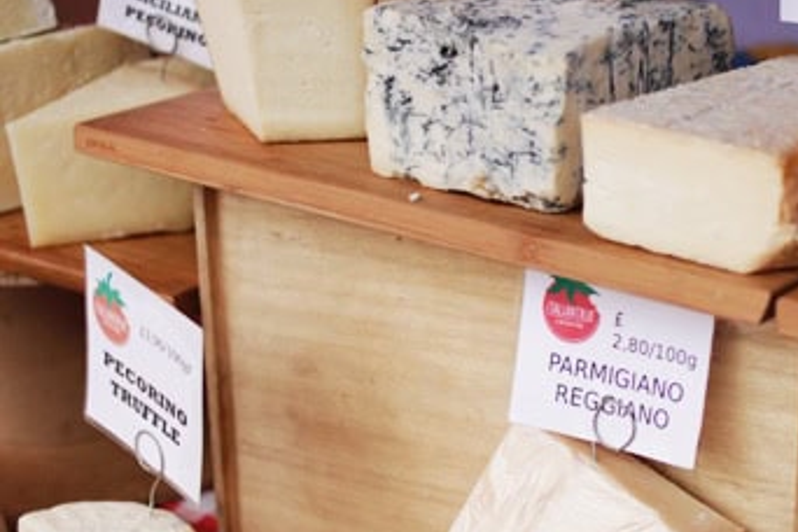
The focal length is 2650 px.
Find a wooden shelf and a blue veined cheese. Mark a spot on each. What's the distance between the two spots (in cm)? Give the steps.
Wooden shelf: pixel (407, 204), depth ≈ 138.6 cm
Blue veined cheese: pixel (519, 82), depth ≈ 135.9 cm
Difference in the image plane ≈ 8.5 cm
Depth difference = 138.6 - 135.9 = 2.7 cm
Total distance = √(difference in the image plane² + depth difference²) = √(8.5² + 2.7²) = 8.9 cm
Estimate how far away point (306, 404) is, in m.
1.552
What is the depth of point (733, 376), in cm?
137.2
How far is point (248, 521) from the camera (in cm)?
161.0
